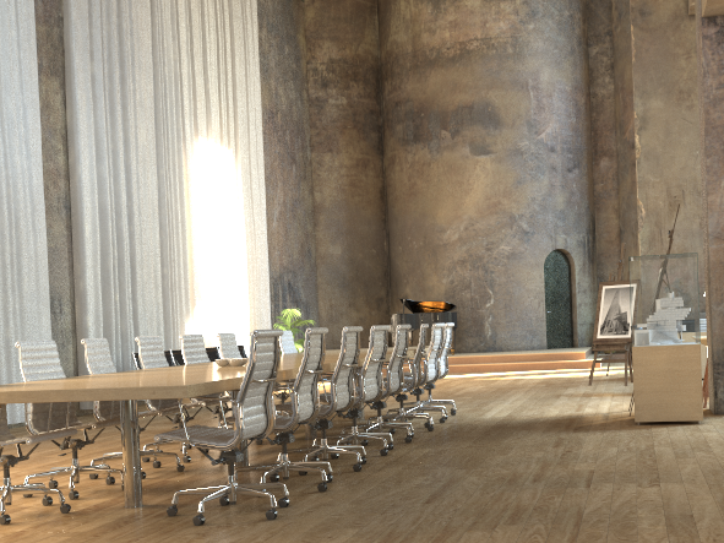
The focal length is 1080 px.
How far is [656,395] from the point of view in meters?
9.83

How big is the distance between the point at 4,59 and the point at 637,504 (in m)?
10.0

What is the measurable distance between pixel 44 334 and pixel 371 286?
13.8m

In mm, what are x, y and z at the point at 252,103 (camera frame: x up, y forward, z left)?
(3293, 21581, 2164)

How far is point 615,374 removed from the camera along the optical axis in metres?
18.9

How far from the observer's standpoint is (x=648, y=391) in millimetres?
9843

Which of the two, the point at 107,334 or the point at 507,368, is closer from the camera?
the point at 107,334

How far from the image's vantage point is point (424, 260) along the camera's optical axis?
25.3 meters

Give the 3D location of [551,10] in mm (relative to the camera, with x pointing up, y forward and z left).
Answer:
(5889, 25233, -4301)

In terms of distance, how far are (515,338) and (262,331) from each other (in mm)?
19214

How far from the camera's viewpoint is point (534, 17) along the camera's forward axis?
2504 cm

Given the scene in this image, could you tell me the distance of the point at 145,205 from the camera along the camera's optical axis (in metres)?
16.4

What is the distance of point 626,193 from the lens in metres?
25.4

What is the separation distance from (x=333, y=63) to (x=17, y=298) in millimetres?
14873

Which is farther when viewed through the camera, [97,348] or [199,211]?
[199,211]

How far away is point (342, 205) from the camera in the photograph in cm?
2617

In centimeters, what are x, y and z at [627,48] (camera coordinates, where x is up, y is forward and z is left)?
(504, 2527, -604)

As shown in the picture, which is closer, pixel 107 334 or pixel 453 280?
pixel 107 334

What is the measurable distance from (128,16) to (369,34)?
37.6 ft

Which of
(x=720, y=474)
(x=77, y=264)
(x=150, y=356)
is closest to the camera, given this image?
(x=720, y=474)

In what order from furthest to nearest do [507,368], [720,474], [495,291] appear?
[495,291]
[507,368]
[720,474]

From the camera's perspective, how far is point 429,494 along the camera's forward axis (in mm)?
6319

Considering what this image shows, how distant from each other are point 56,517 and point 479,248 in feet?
63.2
